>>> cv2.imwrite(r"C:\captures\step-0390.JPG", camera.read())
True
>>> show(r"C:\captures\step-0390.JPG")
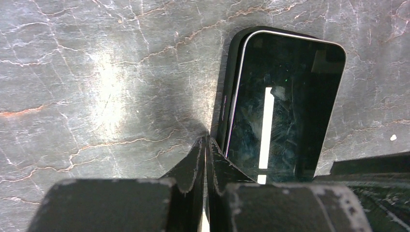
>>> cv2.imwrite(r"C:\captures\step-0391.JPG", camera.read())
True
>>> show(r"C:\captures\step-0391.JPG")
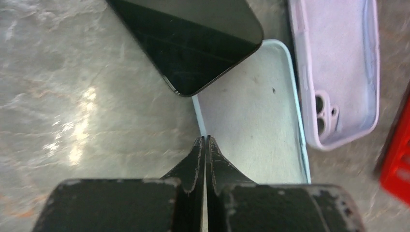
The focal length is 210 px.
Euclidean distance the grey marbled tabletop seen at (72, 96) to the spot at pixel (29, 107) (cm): 2.6
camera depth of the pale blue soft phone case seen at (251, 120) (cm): 16.9
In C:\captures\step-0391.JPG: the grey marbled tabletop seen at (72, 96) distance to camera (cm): 13.5
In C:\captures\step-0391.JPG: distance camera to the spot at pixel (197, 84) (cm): 14.0
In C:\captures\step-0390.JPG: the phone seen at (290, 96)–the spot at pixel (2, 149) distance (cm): 18.7
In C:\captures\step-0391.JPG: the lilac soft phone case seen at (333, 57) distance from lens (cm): 16.4
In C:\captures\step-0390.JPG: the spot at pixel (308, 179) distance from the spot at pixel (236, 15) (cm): 14.2
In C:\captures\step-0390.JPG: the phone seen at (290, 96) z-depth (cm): 14.9
